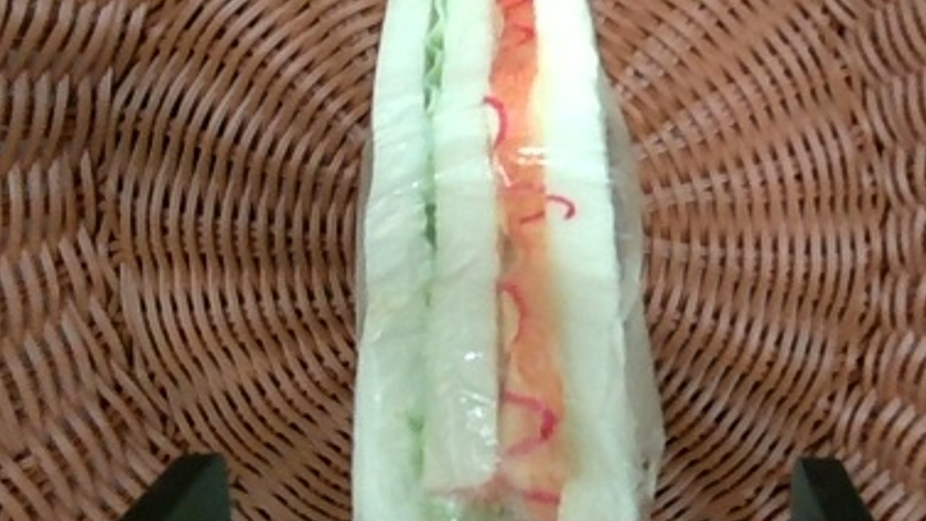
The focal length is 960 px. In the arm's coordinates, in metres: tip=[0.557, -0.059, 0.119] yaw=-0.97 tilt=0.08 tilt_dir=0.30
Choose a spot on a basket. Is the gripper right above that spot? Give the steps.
Basket: pixel (875, 8)
Going straight down, the gripper lands at: (518, 472)
Gap right in the image: about 0.089 m
Gap up in the image: about 0.084 m
Image right, in the arm's axes = (cos(yaw), sin(yaw)) = (cos(-0.97), sin(-0.97)) = (0.565, -0.825)
Image up, in the arm's axes = (-sin(yaw), cos(yaw)) = (0.825, 0.565)
Move = gap right * image right + gap up * image up = 0.089 * (0.565, -0.825) + 0.084 * (0.825, 0.565) = (0.120, -0.026) m
Goal = tip + move = (0.557, -0.059) + (0.120, -0.026) = (0.677, -0.085) m
Length of the move = sqrt(0.120^2 + (-0.026)^2) = 0.123 m
Lined up (within 0.02 m)? 0.123 >= 0.02, so no
